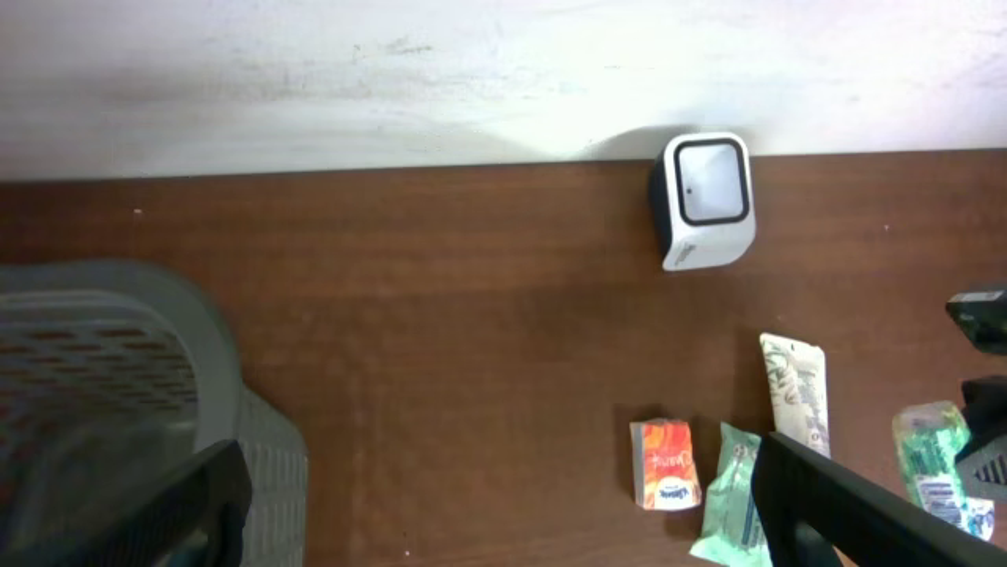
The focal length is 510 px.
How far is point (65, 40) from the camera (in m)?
0.40
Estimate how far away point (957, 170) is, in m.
0.64
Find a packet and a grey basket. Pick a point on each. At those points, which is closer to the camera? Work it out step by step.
Packet: pixel (666, 481), depth ≈ 45.9 cm
Grey basket: pixel (123, 392), depth ≈ 39.4 cm
Depths: 39.4 < 45.9
Answer: grey basket
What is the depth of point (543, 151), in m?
0.59
